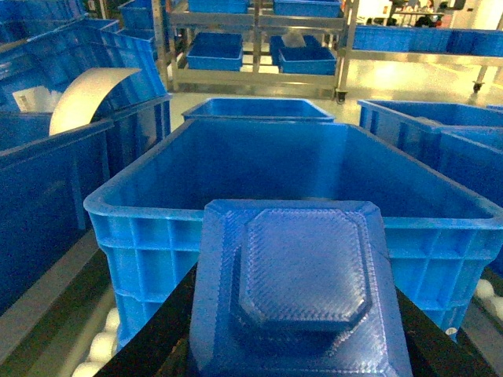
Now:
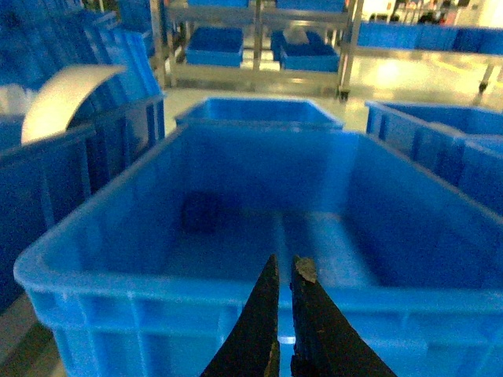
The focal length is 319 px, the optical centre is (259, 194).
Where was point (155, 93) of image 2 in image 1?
[162, 94]
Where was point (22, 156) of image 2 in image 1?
[58, 143]
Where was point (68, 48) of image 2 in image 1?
[89, 52]
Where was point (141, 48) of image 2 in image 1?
[148, 53]
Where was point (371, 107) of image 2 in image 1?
[363, 105]
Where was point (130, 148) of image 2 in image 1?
[141, 143]
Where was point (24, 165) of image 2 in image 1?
[60, 150]
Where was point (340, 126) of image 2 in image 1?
[331, 119]
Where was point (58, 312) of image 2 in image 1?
[112, 239]
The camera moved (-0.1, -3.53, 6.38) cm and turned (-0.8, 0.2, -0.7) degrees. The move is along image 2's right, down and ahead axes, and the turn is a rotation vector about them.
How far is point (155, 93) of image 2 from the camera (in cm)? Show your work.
Same point in image 1: (162, 94)
Lens distortion: small
With the camera's turn undone = (162, 94) rotated by (0.8, -0.2, 0.7) degrees = (162, 88)
Parallax in x = 162 − 155 = 7 px, too small to triangulate
Estimated depth ≈ 87.5 cm
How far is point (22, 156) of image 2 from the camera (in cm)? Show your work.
Same point in image 1: (58, 143)
Lens distortion: small
With the camera's turn undone = (58, 143) rotated by (0.8, -0.2, 0.7) degrees = (57, 136)
Parallax in x = 57 − 22 = 35 px
Pixels from centre = 57 − 259 = -202 px
Depth = (focal length × move right − pixels from centre × move ahead) ÷ parallax = (319 × (-0.1) − (-202) × 6.38) ÷ 35 = (-31.9 − (-1288.76)) ÷ 35 = 1256.86 ÷ 35 = 35.9 cm
